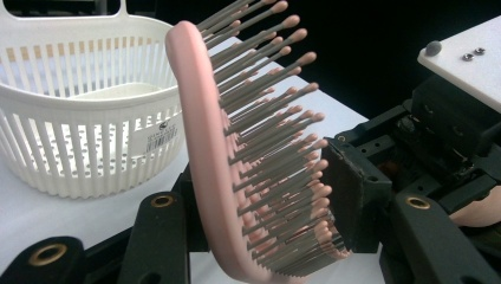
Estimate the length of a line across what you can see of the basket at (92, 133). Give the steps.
Physical size ≈ 14.6 cm
Opposite edges: (88, 16), (93, 196)
Apparent size = √((93 − 88)² + (196 − 16)²) = 180 px
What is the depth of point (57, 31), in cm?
19.6
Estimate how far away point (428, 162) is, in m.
0.153
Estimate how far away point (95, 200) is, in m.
0.205
